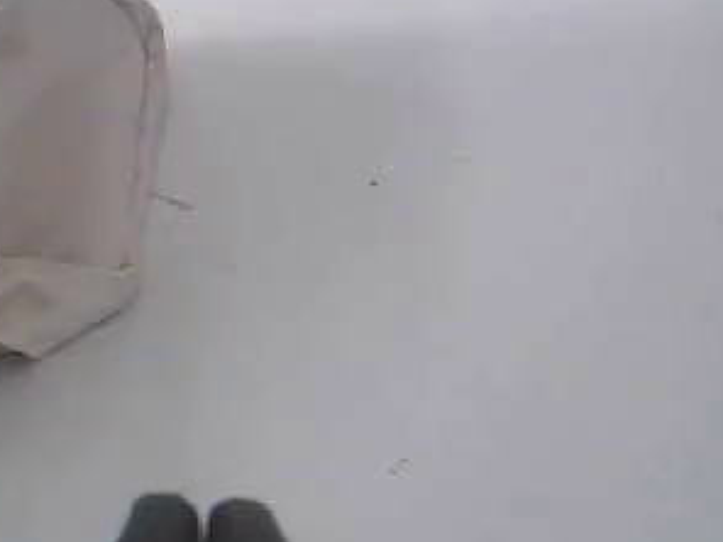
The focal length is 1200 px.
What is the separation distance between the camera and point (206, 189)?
48.8 cm

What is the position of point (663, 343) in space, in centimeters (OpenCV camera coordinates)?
(9.2, 2.2, 39.1)

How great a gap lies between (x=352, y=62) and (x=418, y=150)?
8.4cm

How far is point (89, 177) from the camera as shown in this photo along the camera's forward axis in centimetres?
44.2

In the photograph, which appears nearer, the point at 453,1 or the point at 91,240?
the point at 91,240

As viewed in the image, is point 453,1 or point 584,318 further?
point 453,1

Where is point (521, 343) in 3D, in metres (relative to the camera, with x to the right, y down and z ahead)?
(0.050, 0.023, 0.396)

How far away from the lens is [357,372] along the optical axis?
39.1 cm

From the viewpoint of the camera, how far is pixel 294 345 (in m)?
0.405

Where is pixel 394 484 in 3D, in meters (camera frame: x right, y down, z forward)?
(0.009, 0.062, 0.352)

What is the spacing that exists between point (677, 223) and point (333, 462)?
15.9 centimetres

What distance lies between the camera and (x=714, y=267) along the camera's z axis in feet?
1.371

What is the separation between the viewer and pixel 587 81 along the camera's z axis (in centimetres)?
52.4

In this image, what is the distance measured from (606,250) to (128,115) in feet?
0.619

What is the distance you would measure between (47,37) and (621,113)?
0.230 meters

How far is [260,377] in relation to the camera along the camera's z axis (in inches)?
15.51

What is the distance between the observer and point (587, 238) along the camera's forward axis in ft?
1.435

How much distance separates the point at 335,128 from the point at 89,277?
148 mm

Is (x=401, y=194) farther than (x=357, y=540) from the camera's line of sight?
Yes

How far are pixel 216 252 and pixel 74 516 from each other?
5.24 inches

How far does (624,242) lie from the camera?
0.433 m
